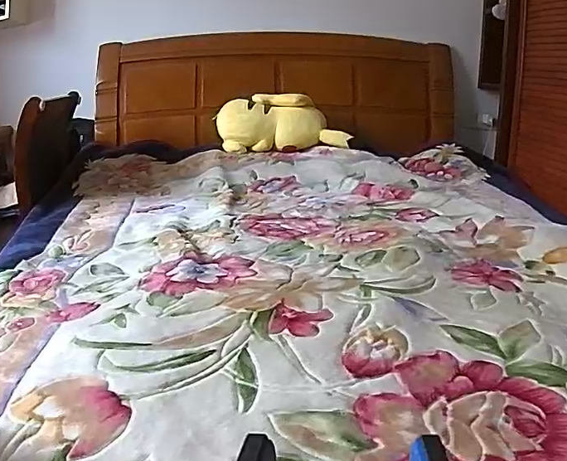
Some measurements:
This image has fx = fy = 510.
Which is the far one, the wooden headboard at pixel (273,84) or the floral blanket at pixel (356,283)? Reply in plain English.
The wooden headboard, I'd say.
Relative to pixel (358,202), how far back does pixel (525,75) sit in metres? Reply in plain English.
Close to 0.26 m.
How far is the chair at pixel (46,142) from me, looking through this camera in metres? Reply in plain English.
1.32 m.
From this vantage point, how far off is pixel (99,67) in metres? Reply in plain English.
Roughly 1.80 m from the viewpoint.
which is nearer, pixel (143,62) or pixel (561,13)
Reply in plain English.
Pixel (561,13).
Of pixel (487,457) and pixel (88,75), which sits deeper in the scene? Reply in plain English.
That's pixel (88,75).
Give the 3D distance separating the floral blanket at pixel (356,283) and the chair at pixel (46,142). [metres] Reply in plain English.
Approximately 0.99 m.
